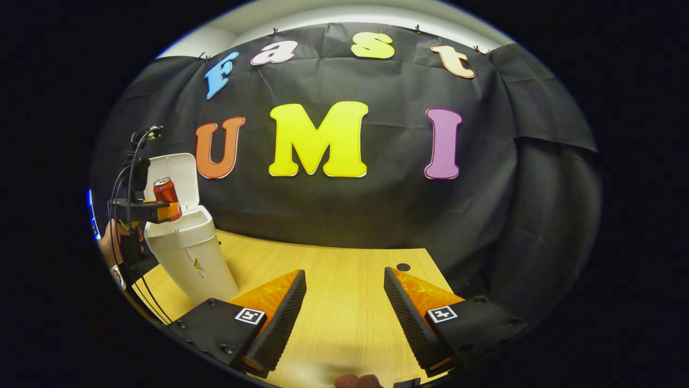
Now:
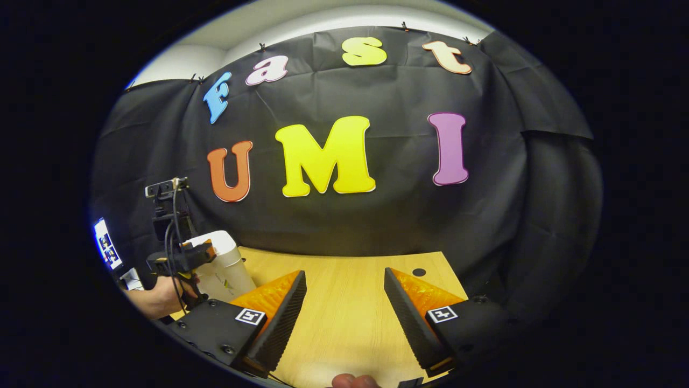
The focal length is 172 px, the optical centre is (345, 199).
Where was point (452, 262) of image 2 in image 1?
[437, 259]
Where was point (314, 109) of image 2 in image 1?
[314, 92]
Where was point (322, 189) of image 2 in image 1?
[310, 171]
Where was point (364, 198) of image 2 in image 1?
[353, 183]
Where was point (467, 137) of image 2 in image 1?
[461, 136]
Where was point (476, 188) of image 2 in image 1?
[465, 186]
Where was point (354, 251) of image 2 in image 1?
[336, 241]
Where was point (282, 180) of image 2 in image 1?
[270, 158]
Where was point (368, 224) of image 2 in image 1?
[354, 212]
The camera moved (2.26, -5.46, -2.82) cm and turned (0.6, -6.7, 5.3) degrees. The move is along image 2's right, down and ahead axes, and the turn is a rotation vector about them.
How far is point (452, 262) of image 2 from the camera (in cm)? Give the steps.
In image 1: (437, 259)
Lens distortion: too large to triangulate
Estimated depth ~ 67.6 cm
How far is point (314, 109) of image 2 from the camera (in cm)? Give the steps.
In image 1: (314, 92)
Lens distortion: too large to triangulate
Estimated depth ~ 56.6 cm
